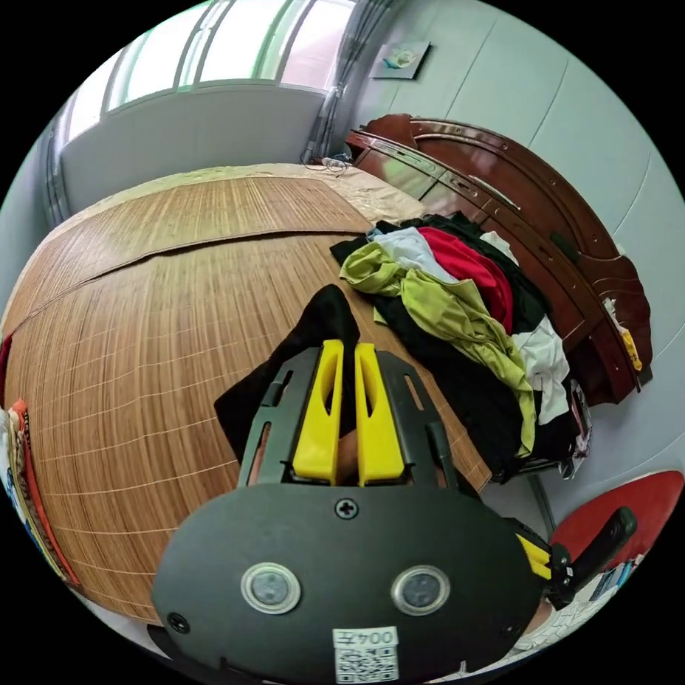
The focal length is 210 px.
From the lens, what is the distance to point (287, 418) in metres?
0.075

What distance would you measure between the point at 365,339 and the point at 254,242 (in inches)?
16.57

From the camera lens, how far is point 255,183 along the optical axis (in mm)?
812

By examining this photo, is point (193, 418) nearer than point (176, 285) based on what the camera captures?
Yes

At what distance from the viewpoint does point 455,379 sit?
0.421m

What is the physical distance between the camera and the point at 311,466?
6.1cm

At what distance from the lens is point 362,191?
3.412 feet

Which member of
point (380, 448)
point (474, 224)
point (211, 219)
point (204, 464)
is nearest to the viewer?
point (380, 448)

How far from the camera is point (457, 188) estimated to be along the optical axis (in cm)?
82.1

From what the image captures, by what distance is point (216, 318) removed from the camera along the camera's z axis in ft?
1.222

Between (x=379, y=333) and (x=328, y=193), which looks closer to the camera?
(x=379, y=333)

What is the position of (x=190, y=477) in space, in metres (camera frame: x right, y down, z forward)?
(-0.221, 0.193, 0.213)

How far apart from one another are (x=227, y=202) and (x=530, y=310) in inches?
42.93

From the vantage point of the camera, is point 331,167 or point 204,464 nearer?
point 204,464

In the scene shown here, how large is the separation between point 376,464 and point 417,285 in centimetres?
45.3

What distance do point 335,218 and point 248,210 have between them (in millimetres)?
330

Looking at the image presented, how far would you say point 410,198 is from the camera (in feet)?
3.134

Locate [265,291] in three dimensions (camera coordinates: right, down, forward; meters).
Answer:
(-0.173, -0.116, 0.445)

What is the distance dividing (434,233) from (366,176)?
3.411 feet

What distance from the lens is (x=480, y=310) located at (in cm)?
39.7

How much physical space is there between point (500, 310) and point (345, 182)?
120.8cm

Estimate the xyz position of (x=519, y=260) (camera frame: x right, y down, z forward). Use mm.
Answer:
(765, -363, 668)

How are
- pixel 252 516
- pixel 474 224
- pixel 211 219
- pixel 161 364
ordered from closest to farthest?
pixel 252 516
pixel 161 364
pixel 211 219
pixel 474 224
